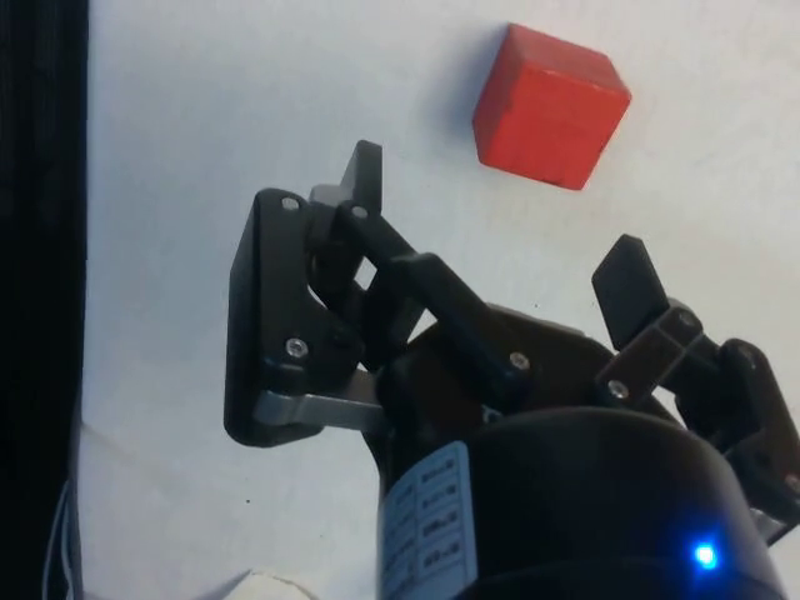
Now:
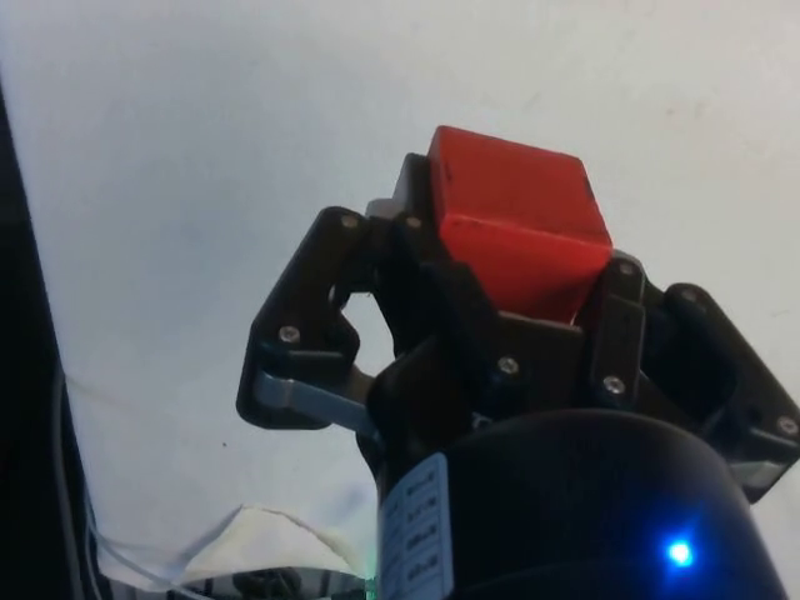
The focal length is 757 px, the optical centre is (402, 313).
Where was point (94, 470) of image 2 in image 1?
[89, 514]
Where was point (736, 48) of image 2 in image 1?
out of view
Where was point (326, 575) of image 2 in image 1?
out of view
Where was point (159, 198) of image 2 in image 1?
[246, 217]
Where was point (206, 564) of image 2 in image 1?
out of view
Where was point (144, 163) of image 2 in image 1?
[239, 175]
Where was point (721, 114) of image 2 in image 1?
out of view
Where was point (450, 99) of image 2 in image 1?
[610, 148]
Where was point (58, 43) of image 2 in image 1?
[172, 21]
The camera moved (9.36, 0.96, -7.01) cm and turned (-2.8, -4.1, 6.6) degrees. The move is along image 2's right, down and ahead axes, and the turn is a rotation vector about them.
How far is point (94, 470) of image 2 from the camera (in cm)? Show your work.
In image 1: (89, 514)
Lens distortion: small
Without the rotation = (89, 514) rotated by (2.8, 4.1, -6.6) degrees = (176, 501)
Disparity in x = 176 - 94 = 82 px
Pixels from centre = 176 - 402 = -226 px
Depth = (focal length * move right - pixels from centre * move ahead) / disparity = (757 * 9.36 - (-226) * (-7.01)) / 82 = (7085.52 - 1584.26) / 82 = 5501.26 / 82 = 67.1 cm
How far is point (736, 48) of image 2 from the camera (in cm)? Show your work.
In image 1: out of view, so can't triangulate
Depth by eye ~ 43.0 cm
